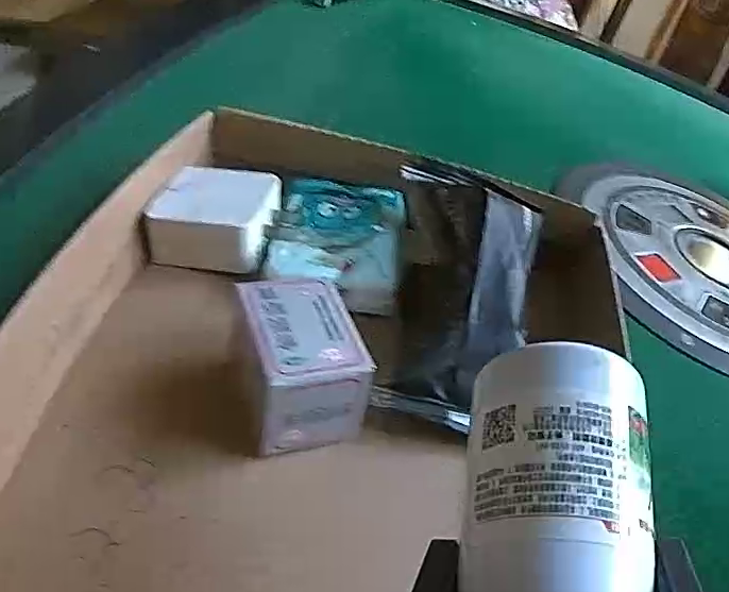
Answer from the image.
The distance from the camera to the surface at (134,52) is 17 inches.
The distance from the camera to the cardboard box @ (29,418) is 8 inches.
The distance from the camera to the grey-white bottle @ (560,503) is 3 inches.
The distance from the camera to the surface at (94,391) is 8 inches.
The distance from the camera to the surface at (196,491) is 8 inches.
